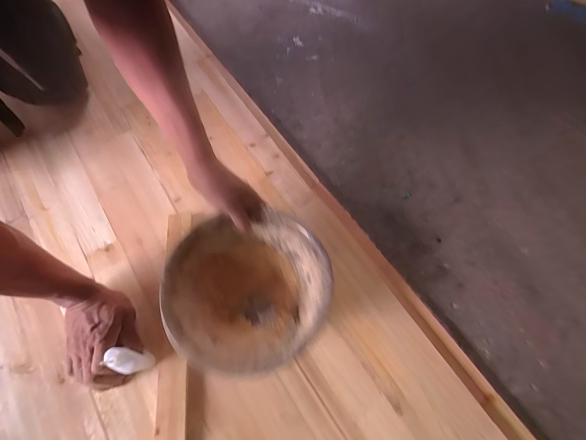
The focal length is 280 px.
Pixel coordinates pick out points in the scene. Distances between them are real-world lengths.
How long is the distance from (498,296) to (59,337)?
0.79 meters

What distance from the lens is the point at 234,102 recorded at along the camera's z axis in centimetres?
69.9

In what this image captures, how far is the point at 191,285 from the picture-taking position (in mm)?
445

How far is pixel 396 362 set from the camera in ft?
1.54

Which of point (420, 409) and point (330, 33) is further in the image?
point (330, 33)

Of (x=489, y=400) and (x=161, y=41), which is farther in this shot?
(x=489, y=400)

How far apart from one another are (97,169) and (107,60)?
12.97 inches

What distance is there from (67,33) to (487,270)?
1.01m

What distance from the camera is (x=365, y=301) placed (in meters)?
0.50

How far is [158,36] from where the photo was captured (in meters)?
0.37

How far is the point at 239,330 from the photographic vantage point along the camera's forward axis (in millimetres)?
449

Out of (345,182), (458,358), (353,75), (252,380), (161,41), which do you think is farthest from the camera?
(353,75)

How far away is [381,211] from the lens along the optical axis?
609 mm

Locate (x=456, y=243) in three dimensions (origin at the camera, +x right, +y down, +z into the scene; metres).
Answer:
(0.341, 0.048, 0.589)

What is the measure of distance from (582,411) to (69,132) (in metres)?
1.14

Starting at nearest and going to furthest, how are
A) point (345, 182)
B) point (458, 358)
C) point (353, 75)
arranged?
point (458, 358) < point (345, 182) < point (353, 75)

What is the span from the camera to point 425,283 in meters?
0.56

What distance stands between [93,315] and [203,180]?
10.28 inches

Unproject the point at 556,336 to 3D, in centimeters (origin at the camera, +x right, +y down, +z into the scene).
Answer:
(51.3, 22.6, 55.0)

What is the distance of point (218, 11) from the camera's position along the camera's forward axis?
898 millimetres

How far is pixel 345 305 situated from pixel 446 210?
319mm

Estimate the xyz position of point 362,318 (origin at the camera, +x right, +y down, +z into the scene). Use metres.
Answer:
(0.121, 0.172, 0.491)

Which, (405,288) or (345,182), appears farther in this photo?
(345,182)
